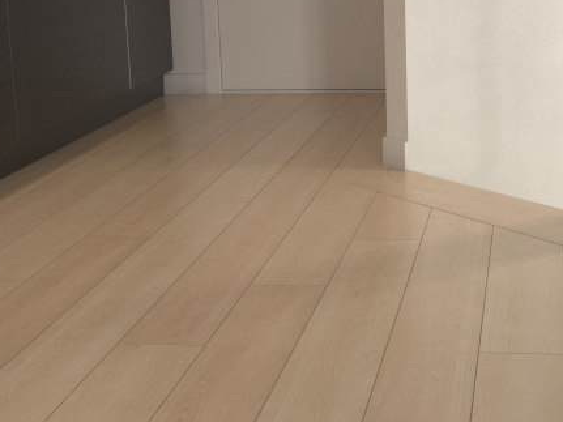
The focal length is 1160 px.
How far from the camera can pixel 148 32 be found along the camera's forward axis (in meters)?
5.12

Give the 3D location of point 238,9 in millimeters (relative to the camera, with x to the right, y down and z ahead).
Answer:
(-199, -932, 5350)

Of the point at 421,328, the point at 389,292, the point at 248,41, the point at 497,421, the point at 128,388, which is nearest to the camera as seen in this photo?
the point at 497,421

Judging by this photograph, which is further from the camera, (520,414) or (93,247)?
(93,247)

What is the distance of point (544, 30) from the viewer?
3.96 metres

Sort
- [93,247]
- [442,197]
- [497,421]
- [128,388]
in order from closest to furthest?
[497,421]
[128,388]
[93,247]
[442,197]

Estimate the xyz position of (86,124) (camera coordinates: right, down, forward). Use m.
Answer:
(-0.76, -0.34, 4.59)

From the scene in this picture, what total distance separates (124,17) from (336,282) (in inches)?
97.9

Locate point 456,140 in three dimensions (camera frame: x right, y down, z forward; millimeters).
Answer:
(585, -235, 3832)

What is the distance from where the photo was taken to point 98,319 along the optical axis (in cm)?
252

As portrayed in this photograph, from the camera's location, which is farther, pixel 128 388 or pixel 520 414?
pixel 128 388

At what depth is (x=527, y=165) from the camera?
13.2ft

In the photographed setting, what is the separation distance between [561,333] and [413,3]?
1614mm

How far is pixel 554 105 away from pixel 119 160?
5.08ft

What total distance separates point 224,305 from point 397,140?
136 cm

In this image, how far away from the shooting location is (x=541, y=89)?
4008 mm

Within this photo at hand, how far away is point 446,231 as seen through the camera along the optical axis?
303 centimetres

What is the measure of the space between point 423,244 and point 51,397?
3.71 feet

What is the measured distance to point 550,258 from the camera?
277cm

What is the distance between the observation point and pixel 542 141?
4060mm

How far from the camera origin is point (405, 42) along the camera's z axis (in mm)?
3637

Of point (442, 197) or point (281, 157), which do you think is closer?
point (442, 197)

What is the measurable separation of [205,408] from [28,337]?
1.80 feet
